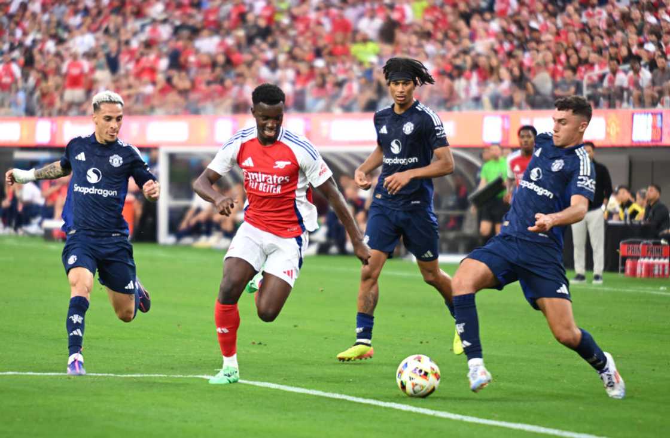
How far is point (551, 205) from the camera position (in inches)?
628

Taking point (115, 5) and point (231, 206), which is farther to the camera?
point (115, 5)

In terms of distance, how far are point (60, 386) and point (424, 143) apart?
5354 millimetres

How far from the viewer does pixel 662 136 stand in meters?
41.6

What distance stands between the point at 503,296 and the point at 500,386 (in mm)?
16407

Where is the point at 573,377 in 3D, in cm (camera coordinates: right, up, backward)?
(188, -125, -1777)

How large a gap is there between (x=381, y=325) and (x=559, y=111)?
954 cm

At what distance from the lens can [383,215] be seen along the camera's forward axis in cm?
2047

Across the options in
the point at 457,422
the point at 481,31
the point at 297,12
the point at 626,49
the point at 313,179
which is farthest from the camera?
the point at 297,12

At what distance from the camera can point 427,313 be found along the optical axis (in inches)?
1103

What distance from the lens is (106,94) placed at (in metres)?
18.5

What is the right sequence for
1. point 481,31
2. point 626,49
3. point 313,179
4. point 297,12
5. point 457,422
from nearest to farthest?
point 457,422
point 313,179
point 626,49
point 481,31
point 297,12

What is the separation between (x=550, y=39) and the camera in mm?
45906

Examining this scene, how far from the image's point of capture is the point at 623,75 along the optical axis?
137 ft

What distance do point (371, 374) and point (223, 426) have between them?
16.1 feet

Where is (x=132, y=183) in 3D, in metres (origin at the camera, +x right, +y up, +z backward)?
(-5.18, 0.91, -57.81)

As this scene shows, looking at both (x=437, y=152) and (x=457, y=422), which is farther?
(x=437, y=152)

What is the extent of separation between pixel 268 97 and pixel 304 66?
41.7 m

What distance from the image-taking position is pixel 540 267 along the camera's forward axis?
51.5 ft

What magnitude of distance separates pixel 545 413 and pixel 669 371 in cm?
461

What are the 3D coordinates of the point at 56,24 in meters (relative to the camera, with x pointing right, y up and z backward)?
(-8.75, 6.12, -71.06)

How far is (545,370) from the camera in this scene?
60.8ft

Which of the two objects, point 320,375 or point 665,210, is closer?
point 320,375
